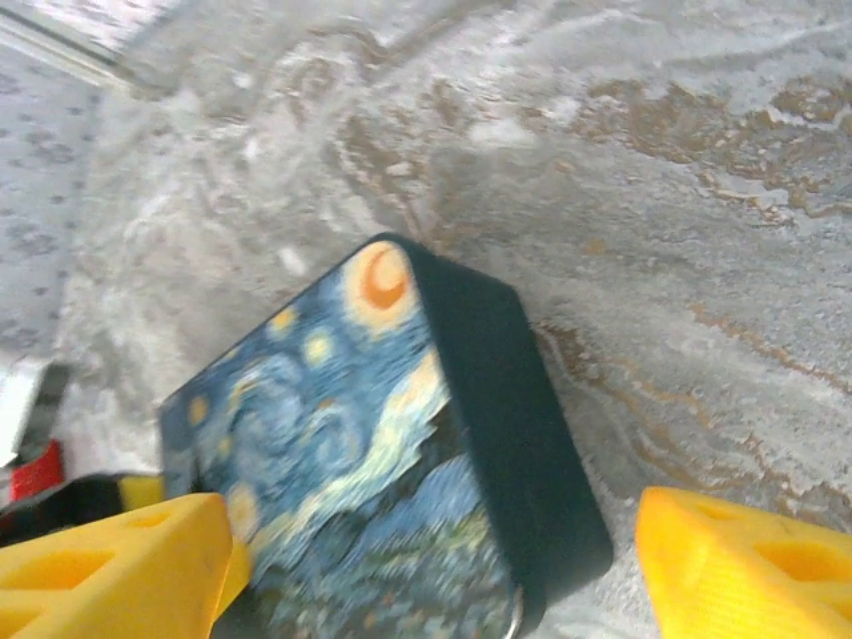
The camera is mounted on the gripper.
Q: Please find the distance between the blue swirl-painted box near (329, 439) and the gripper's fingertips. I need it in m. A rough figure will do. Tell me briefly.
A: 0.09 m from the fingertips.
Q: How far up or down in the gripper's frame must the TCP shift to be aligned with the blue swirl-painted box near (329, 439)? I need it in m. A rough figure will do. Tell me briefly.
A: It's 0.04 m down in the gripper's frame.
